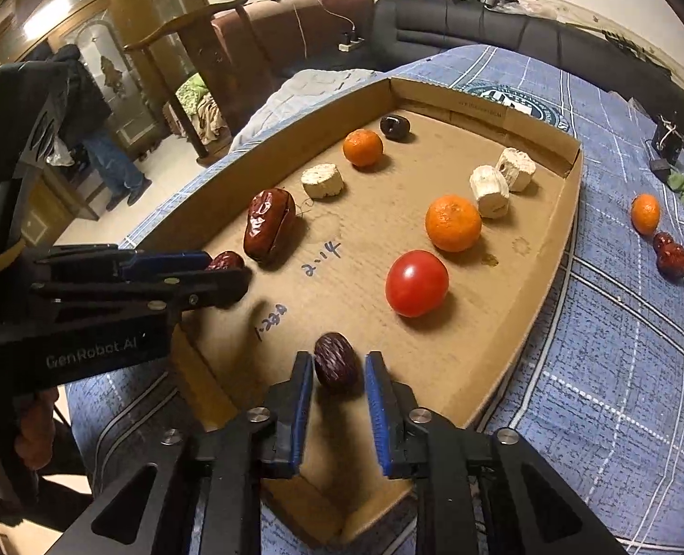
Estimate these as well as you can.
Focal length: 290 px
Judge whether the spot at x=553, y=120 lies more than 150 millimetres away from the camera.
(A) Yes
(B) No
(A) Yes

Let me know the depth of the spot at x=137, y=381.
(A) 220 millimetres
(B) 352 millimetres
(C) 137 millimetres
(C) 137 millimetres

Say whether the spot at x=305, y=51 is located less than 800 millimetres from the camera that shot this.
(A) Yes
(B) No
(B) No

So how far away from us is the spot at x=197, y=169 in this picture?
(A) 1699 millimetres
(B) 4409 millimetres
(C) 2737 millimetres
(A) 1699 millimetres

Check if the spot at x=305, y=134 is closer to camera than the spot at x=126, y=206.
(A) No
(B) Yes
(B) Yes

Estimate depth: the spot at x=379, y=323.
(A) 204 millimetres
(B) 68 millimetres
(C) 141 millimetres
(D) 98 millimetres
(C) 141 millimetres

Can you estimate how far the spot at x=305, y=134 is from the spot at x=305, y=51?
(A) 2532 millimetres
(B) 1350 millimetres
(B) 1350 millimetres

